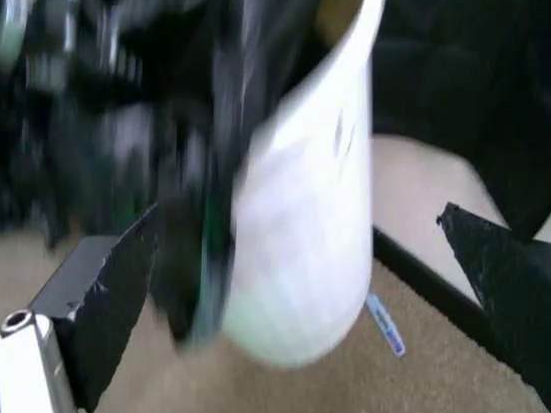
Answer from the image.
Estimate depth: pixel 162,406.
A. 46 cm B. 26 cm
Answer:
A.
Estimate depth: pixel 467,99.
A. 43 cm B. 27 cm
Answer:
A.
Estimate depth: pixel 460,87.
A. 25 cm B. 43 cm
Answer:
B.
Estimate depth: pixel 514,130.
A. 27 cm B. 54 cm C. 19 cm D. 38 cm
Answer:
D.
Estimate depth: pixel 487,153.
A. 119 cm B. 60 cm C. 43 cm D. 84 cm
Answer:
C.
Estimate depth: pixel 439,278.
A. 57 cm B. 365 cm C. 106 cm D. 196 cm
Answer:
A.
